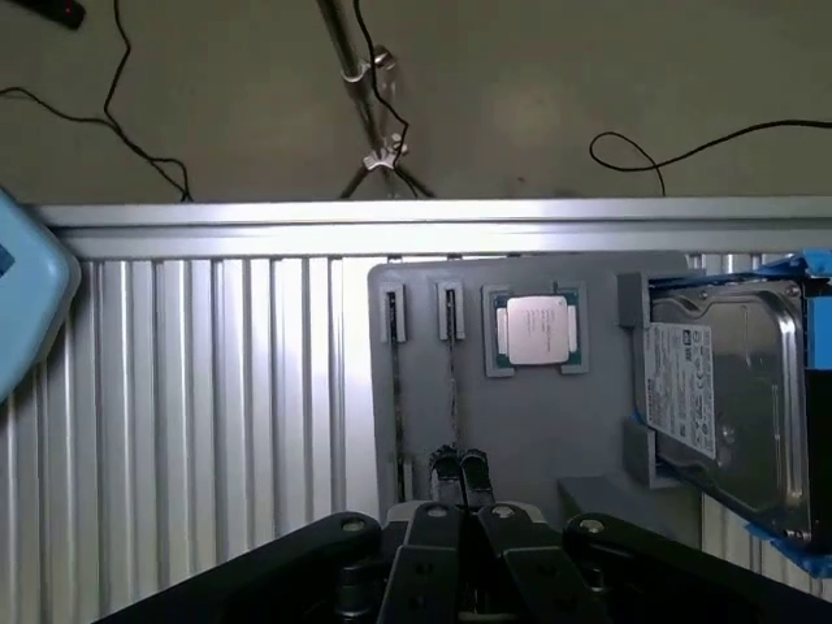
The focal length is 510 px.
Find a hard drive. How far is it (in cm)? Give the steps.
Position in the image: (737, 406)
Endpoints: (737, 282), (737, 512)
Size in pixels = 512 - 282 = 230 px
Actual size ~ 9.9 cm
Distance = focal length * actual size / size in pixels = 510 * 9.9 / 230 = 22.0 cm
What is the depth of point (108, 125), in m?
1.198
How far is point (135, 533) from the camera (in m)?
0.338
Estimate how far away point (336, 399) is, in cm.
34.1
